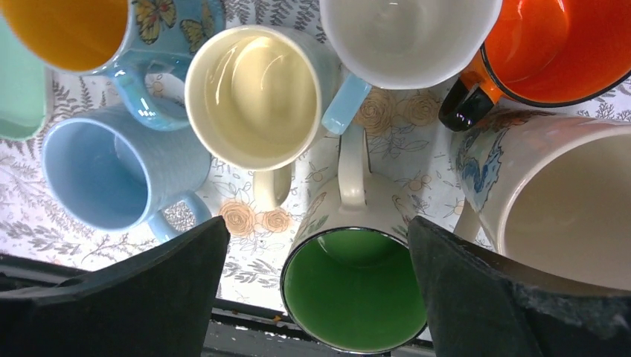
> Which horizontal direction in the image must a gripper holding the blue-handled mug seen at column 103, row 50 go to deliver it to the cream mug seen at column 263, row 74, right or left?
right
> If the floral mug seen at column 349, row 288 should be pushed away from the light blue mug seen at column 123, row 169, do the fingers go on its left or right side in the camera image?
left
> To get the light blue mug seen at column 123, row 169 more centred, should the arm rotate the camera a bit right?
no
